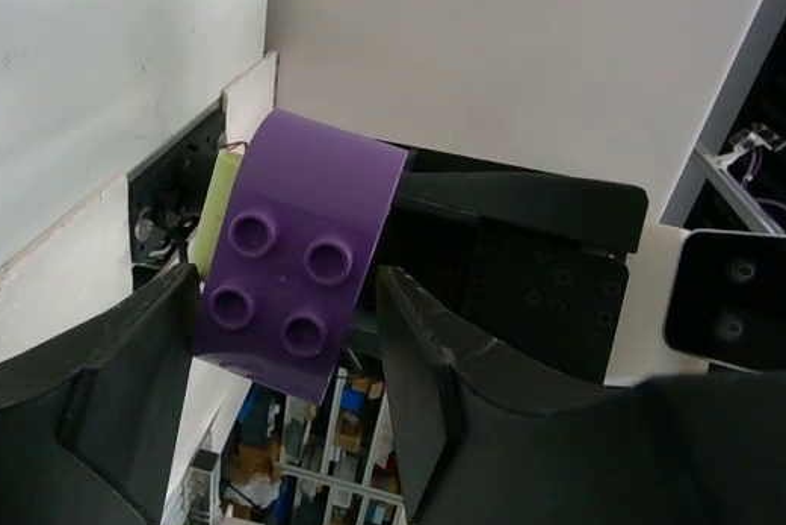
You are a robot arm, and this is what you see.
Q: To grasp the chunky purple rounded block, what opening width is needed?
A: About 0.031 metres
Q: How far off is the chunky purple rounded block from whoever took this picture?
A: About 0.122 metres
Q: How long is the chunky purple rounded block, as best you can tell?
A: About 0.058 metres
